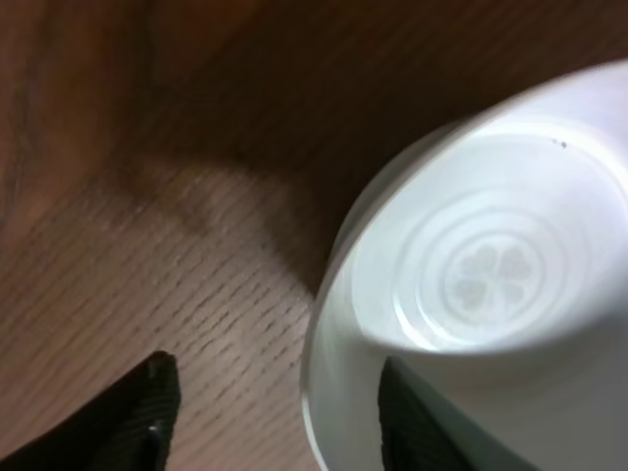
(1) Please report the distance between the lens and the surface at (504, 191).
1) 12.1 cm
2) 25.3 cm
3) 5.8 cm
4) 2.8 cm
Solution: 1) 12.1 cm
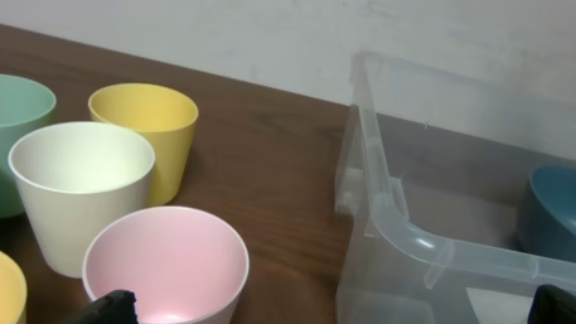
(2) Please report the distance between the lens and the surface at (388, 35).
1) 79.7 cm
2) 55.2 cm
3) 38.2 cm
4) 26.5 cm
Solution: 2) 55.2 cm
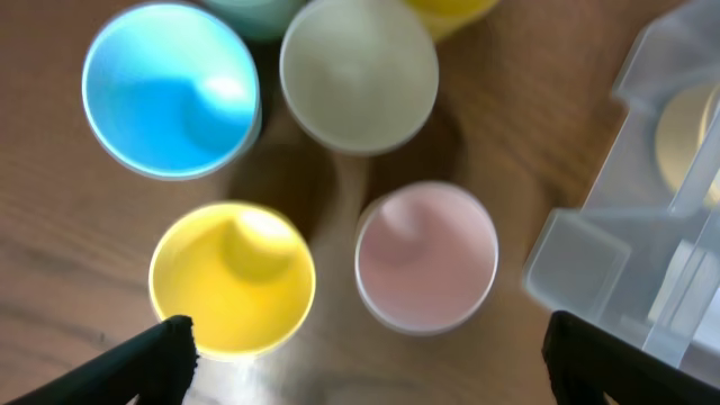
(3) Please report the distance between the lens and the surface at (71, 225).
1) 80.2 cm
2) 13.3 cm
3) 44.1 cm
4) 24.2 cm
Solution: 4) 24.2 cm
